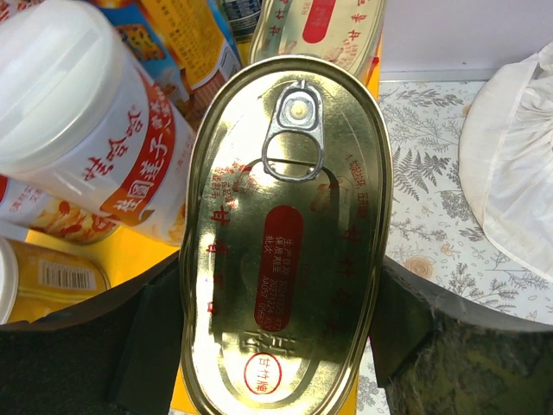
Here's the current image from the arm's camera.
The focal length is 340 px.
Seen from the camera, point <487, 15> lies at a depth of 50.2 cm.
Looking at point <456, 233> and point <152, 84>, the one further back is point <456, 233>.
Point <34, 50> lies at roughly 11.0 cm from the camera.
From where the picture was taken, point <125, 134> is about 12.0 cm away.
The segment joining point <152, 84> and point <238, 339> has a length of 10.3 cm.
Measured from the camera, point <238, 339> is 11.8 cm away.
